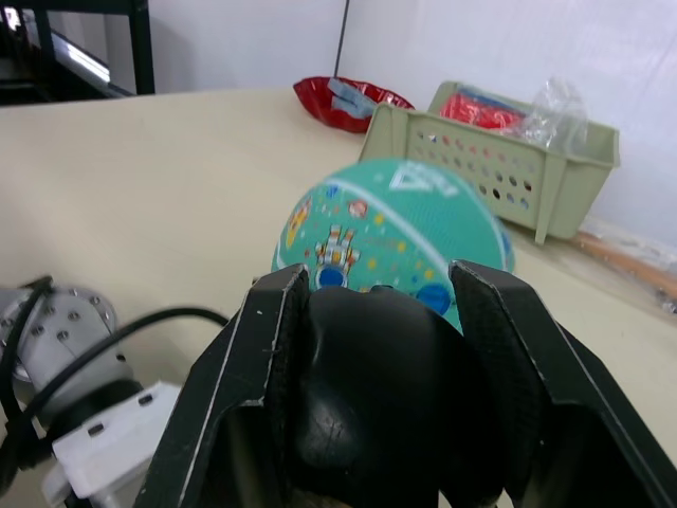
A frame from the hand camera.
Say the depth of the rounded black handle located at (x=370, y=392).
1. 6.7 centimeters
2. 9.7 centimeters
1

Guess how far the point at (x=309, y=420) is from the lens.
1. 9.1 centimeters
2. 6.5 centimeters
2

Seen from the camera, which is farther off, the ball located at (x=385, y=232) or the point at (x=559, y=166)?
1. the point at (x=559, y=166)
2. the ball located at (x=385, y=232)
1

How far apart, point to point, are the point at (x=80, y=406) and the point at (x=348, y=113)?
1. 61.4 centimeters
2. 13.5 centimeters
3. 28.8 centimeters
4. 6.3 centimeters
1

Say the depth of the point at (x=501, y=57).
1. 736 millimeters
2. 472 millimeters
1

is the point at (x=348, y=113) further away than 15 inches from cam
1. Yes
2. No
1

